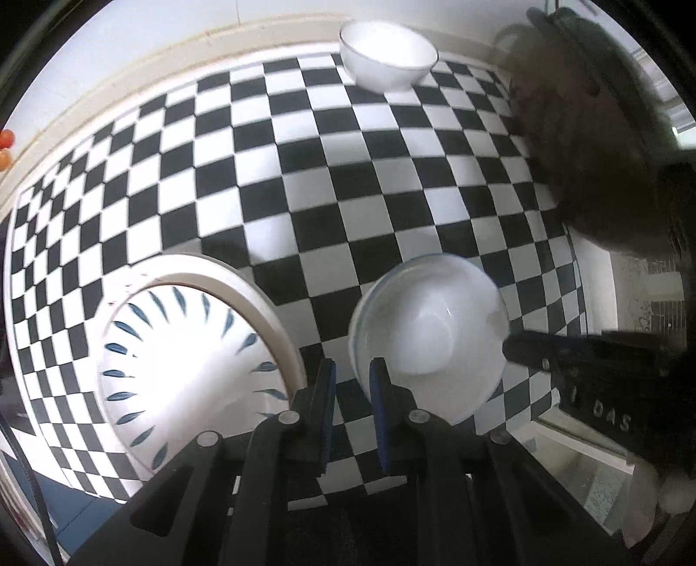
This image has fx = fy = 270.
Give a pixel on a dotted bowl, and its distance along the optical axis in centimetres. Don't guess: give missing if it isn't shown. missing
Locate a white bowl with one point. Don't guess: give missing if it isn't shown. (x=429, y=343)
What's the depth to pixel (x=292, y=251)? Answer in a sentence. The z-distance from the camera to pixel (x=292, y=251) is 22.2 cm.
